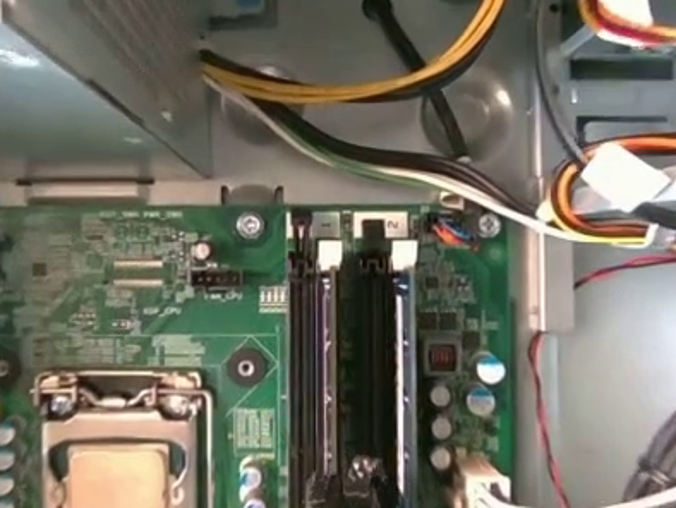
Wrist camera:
Prompt: What's the z-distance of point (153, 210) from the camera? Give it in millimetres. A rough figure will do.
Response: 206

Prompt: Find the depth of the silver processor socket seen at (119, 493). Give it in millimetres. A rough figure will do.
Response: 198

Prompt: Give the depth of the green motherboard seen at (129, 296) relative to the camera. Give it in millimetres. A rough figure will do.
Response: 204

